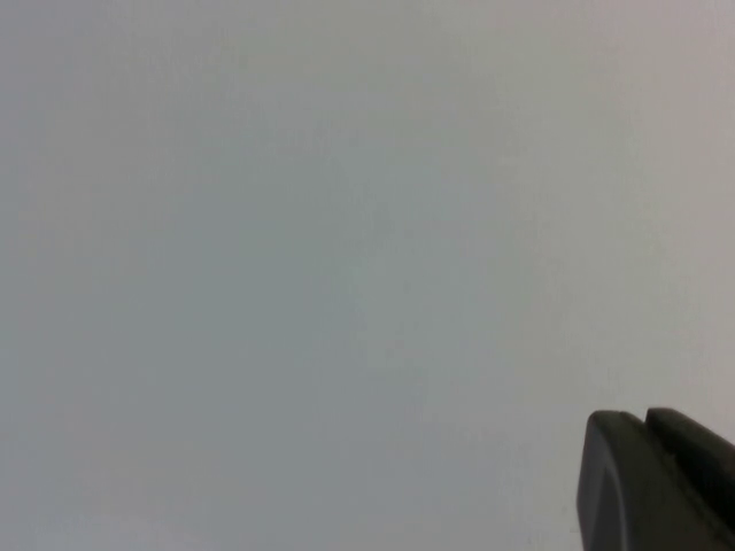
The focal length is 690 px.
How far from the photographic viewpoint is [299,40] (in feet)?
1.00

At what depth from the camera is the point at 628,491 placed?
0.09 m

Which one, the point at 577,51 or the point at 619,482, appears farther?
the point at 577,51

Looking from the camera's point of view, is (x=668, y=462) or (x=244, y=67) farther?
(x=244, y=67)

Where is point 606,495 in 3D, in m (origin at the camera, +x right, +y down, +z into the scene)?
(0.033, 0.029, 0.096)

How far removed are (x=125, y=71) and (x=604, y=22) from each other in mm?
210

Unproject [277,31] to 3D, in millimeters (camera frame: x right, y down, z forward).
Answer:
(-38, -112, 307)

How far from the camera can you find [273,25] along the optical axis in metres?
0.31

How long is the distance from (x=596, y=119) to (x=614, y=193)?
3.2cm

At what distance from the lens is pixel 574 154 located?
0.986 ft

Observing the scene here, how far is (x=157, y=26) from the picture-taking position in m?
0.31

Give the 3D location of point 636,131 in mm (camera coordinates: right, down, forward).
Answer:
(117, -66, 298)

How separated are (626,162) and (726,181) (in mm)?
43

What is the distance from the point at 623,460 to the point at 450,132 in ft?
0.76

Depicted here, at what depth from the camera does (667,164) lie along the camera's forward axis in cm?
29.9

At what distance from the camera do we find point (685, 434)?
0.10 meters

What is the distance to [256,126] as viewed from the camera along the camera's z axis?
31.1cm

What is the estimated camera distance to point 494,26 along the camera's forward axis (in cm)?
29.9

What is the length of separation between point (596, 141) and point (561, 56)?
0.129 ft

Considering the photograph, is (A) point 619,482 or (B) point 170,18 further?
(B) point 170,18

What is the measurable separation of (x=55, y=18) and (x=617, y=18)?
0.25 metres
